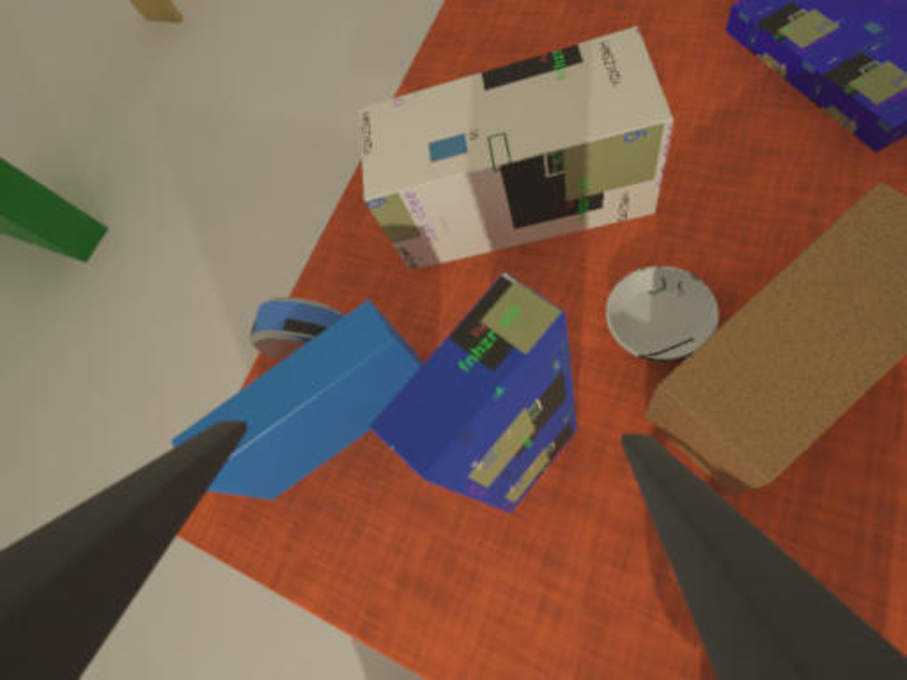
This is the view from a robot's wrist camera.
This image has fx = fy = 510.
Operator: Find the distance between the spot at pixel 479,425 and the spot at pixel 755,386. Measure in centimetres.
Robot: Approx. 19.2 centimetres.
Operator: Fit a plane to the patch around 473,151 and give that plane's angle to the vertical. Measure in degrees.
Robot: Approx. 90°.
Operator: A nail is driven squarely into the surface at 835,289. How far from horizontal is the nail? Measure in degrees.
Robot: Approx. 90°.
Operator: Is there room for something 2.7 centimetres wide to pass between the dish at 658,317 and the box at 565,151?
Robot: Yes.
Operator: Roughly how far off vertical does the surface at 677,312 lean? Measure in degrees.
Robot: Approx. 90°.
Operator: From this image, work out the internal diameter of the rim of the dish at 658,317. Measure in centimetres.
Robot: Approx. 7.6 centimetres.
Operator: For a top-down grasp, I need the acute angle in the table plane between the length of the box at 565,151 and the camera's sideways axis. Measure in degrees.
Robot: Approx. 7°.
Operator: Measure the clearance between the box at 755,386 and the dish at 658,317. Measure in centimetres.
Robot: Approx. 0.6 centimetres.
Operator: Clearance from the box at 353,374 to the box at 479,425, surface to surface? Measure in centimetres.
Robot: Approx. 8.4 centimetres.
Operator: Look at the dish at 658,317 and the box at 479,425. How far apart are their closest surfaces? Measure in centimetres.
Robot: Approx. 7.0 centimetres.
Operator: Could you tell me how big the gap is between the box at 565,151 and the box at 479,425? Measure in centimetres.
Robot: Approx. 15.1 centimetres.
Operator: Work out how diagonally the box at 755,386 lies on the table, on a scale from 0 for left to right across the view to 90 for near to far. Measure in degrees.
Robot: Approx. 39°.
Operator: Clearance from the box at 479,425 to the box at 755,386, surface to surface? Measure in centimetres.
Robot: Approx. 5.1 centimetres.
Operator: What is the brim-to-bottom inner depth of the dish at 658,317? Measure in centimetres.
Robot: Approx. 1.4 centimetres.
